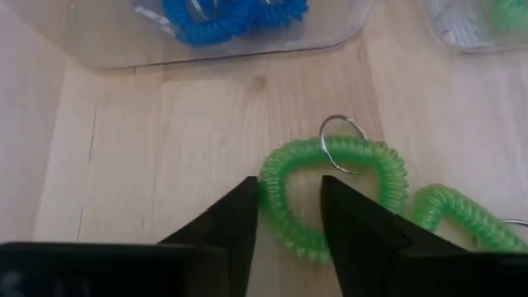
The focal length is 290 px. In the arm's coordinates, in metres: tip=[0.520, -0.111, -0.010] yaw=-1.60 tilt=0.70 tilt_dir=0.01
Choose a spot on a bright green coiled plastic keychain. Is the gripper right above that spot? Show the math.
Bright green coiled plastic keychain: at (344, 148)
Where the gripper would land: (284, 191)
Gap right in the picture ≈ 0.020 m
Gap up in the picture ≈ 0.011 m
Picture right, in the arm's axes = (cos(yaw), sin(yaw)) = (cos(-1.60), sin(-1.60)) = (-0.029, -1.000)
Picture up, in the arm's axes = (-sin(yaw), cos(yaw)) = (1.000, -0.029)
Move = gap right · picture right + gap up · picture up = 0.020 · (-0.029, -1.000) + 0.011 · (1.000, -0.029) = (0.010, -0.020) m
Goal = tip + move = (0.520, -0.111) + (0.010, -0.020) = (0.530, -0.131) m
Length of the move = √(0.010² + (-0.020)²) = 0.022 m
Lined up (within 0.02 m)? 0.022 ≥ 0.02, so no
